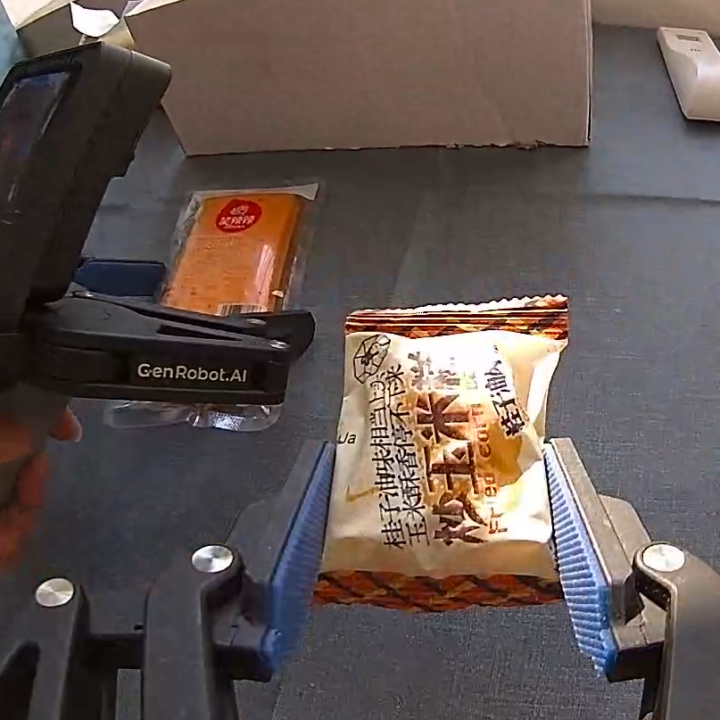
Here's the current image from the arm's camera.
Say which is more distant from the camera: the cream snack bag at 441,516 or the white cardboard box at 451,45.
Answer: The white cardboard box, it's more distant.
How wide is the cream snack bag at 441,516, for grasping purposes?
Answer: 4.3 centimetres
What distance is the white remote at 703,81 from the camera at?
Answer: About 29.1 centimetres.
